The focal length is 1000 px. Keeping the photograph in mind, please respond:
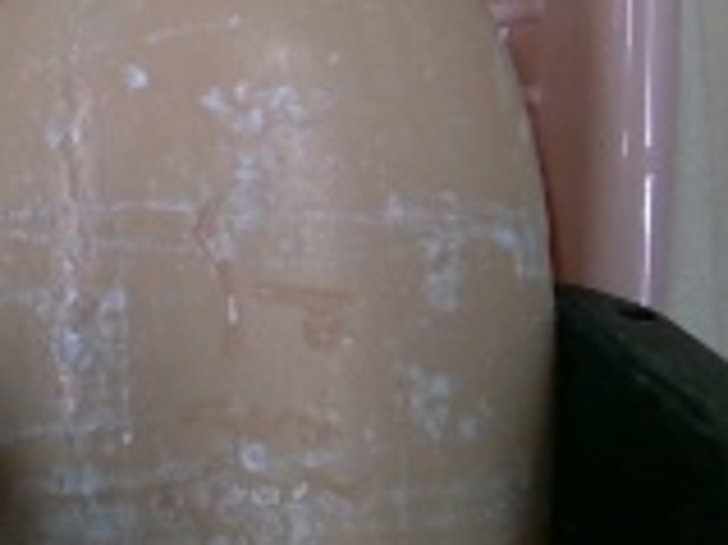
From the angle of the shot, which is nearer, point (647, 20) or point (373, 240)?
point (373, 240)

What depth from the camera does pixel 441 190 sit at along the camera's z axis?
7.7cm

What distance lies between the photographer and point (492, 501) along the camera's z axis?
3.18 inches

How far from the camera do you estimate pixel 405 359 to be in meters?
0.07

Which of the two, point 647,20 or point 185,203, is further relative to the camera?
point 647,20

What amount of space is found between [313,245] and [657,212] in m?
0.05

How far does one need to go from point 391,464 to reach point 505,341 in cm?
1.4

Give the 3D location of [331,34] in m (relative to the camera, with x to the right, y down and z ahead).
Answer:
(-0.003, -0.018, 0.075)

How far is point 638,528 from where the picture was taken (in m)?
0.08

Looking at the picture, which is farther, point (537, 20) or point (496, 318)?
point (537, 20)

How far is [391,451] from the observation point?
7.5 centimetres

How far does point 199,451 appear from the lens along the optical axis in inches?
2.79

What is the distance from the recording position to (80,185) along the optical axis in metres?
0.07

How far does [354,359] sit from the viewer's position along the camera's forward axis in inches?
2.89

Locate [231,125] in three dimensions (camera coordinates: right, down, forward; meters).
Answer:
(-0.010, -0.011, 0.072)

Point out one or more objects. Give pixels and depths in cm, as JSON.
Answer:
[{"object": "pink soap dish", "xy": [652, 66], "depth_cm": 10.7}]

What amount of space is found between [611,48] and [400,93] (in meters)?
0.04

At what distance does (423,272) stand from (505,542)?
2.3 centimetres
